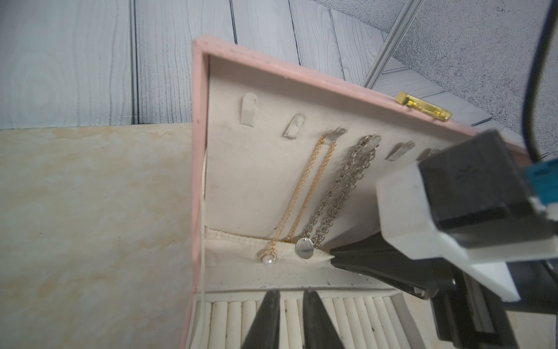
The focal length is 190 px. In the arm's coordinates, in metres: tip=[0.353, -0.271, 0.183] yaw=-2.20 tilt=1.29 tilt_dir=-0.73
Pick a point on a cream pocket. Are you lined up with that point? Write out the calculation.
Cream pocket: at (238, 244)
Spot straight below the gripper: below the image
Offset right in the image ≈ -0.022 m
Offset up in the image ≈ 0.051 m
Image right, in the arm's axes = (cos(yaw), sin(yaw)) = (cos(-2.20), sin(-2.20)) = (-0.589, -0.808)
Image up, in the arm's axes = (-sin(yaw), cos(yaw)) = (0.808, -0.589)
Move = offset right * image right + offset up * image up = -0.022 * (-0.589, -0.808) + 0.051 * (0.808, -0.589) = (0.054, -0.012) m
New position = tip + move = (0.353, -0.271) + (0.054, -0.012) = (0.407, -0.283) m
Distance to move = sqrt(0.054^2 + (-0.012)^2) = 0.055 m
Lined up (within 0.02 m)? 0.055 >= 0.02, so no
